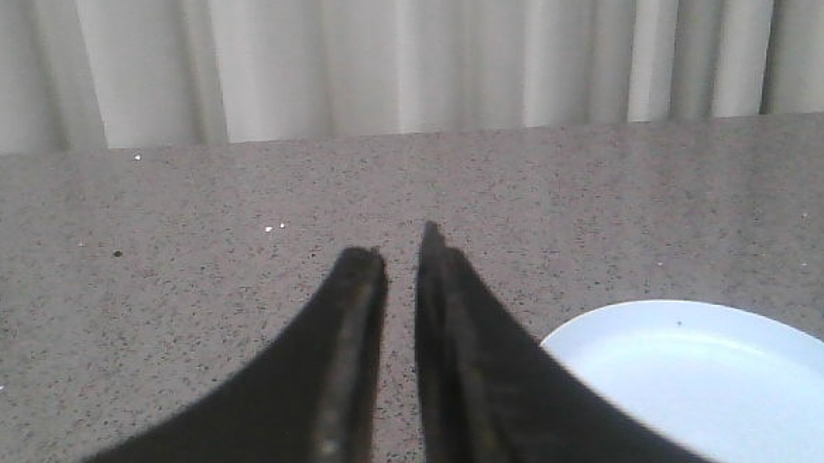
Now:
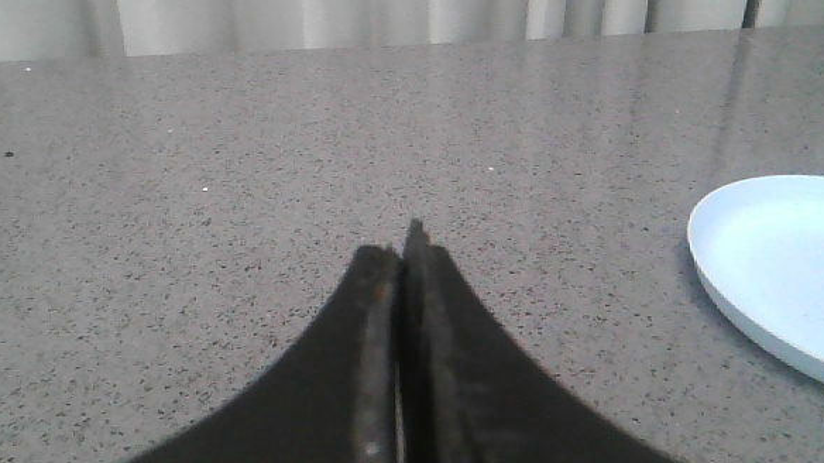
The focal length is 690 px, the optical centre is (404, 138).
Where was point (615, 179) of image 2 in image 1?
[737, 299]
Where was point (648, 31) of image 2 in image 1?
[764, 113]
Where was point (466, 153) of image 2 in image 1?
[567, 260]
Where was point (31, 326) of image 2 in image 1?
hidden
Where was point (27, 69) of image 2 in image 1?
[137, 158]
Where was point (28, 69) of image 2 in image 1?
[138, 158]
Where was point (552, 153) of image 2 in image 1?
[662, 262]
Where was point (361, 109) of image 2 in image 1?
[456, 204]
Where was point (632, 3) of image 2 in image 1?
[746, 83]
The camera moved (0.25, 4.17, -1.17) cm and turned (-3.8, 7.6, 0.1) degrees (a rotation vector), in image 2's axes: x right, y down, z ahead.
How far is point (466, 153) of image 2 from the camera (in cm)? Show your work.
Same point in image 1: (567, 260)
Lens distortion: small
With the camera's turn undone = (567, 260) rotated by (3.8, -7.6, -0.1) degrees = (472, 211)
Disparity in y = 211 - 153 = 58 px
Pixels from centre = 211 - 138 = 73 px
Depth = (focal length * move down - pixels from centre * move ahead) / disparity = (690 * 4.17 - 73 * (-1.17)) / 58 = (2877.3 - (-85.41)) / 58 = 2962.71 / 58 = 51.1 cm
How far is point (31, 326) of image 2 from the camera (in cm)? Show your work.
Same point in image 1: hidden, so can't triangulate
Depth by eye: about 35.3 cm
